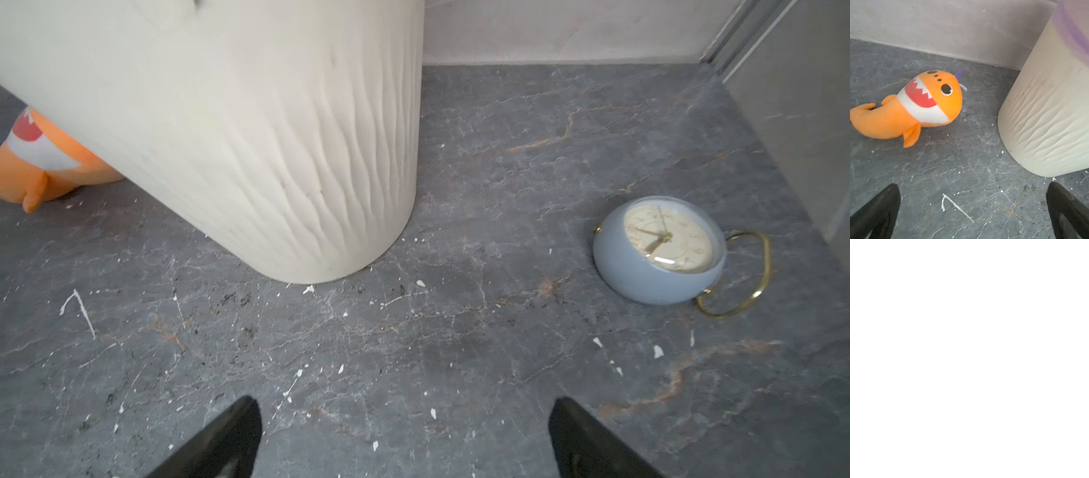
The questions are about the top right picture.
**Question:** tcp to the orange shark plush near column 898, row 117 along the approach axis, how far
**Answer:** ~6.7 inches

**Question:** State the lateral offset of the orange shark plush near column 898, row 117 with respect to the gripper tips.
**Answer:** Left: 5.1 inches

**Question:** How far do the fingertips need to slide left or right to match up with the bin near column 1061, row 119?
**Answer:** Right: 5.0 inches

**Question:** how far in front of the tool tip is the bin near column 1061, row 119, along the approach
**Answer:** ~4.8 inches

